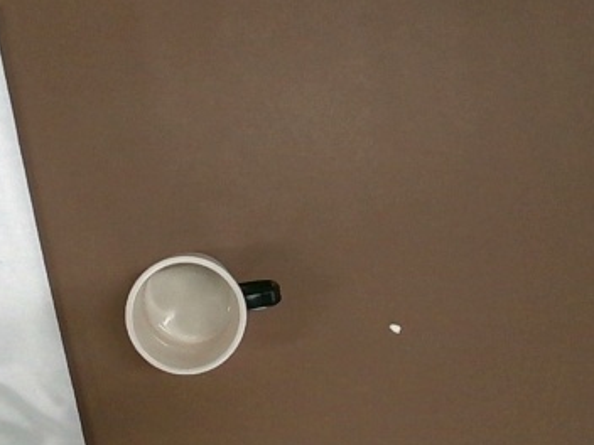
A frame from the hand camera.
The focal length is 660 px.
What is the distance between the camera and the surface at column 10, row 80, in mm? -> 562 mm.
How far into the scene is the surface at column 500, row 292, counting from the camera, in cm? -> 62.1 cm.
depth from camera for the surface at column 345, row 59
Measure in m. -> 0.596 m.
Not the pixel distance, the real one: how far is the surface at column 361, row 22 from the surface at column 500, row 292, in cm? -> 27.5 cm.
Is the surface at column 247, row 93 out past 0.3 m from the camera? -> Yes.
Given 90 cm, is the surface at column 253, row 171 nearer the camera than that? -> Yes.
